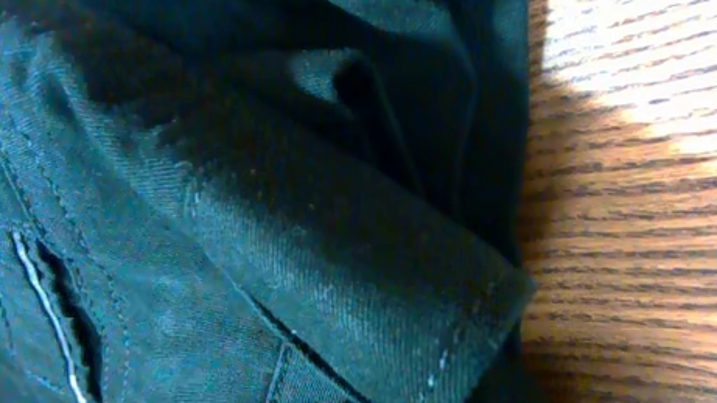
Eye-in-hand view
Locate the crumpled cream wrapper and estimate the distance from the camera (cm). I don't see a crumpled cream wrapper.
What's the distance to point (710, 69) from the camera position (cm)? 6.0 centimetres
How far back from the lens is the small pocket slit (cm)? 19.6 centimetres
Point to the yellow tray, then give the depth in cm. I'd need a view that shows the yellow tray, and this one doesn't.
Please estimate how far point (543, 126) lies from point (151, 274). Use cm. 11.7 centimetres
